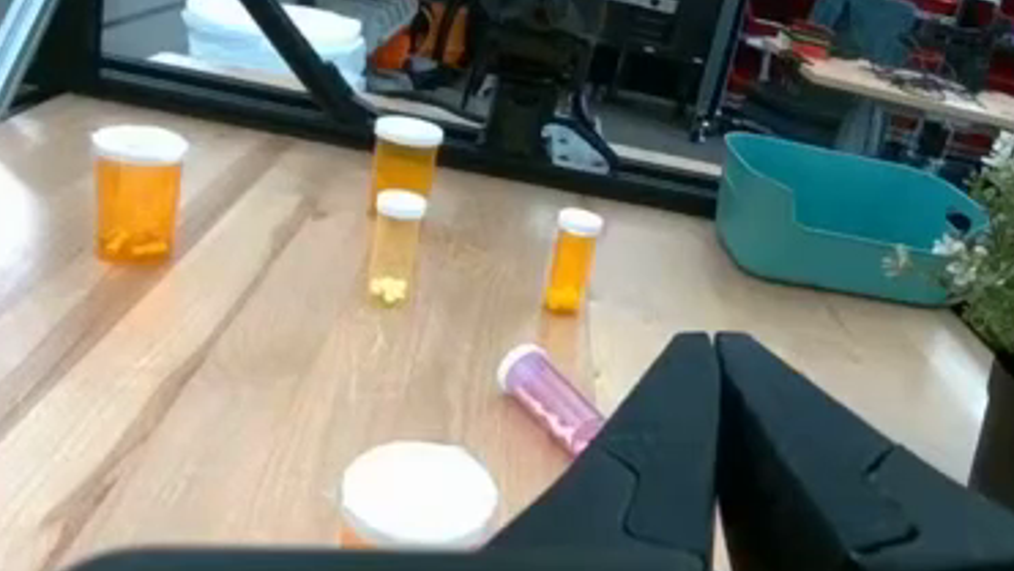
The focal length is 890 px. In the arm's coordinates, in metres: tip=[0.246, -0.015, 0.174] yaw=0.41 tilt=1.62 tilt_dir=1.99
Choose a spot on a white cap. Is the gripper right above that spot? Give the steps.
White cap: pixel (414, 487)
Spot straight below the gripper: below the image
Error right in the image ≈ -0.046 m
Error up in the image ≈ 0.125 m
Image right, in the arm's axes = (cos(yaw), sin(yaw)) = (cos(0.41), sin(0.41)) = (0.917, 0.399)
Image up, in the arm's axes = (-sin(yaw), cos(yaw)) = (-0.399, 0.917)
Move = error right × image right + error up × image up = -0.046 × (0.917, 0.399) + 0.125 × (-0.399, 0.917) = (-0.092, 0.096) m
Goal = tip + move = (0.246, -0.015) + (-0.092, 0.096) = (0.154, 0.081) m
Length of the move = √((-0.092)² + 0.096²) = 0.133 m
Lined up (within 0.02 m)? 0.133 ≥ 0.02, so no
